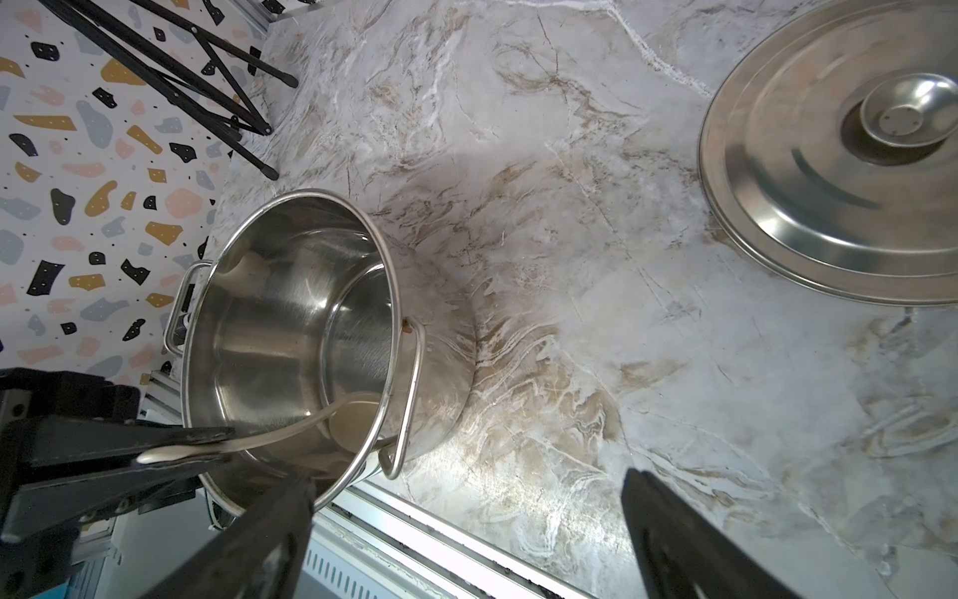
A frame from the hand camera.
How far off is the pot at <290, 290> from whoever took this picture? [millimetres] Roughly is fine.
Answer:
423 millimetres.
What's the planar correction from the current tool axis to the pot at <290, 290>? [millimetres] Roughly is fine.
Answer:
Left 233 millimetres and down 93 millimetres.
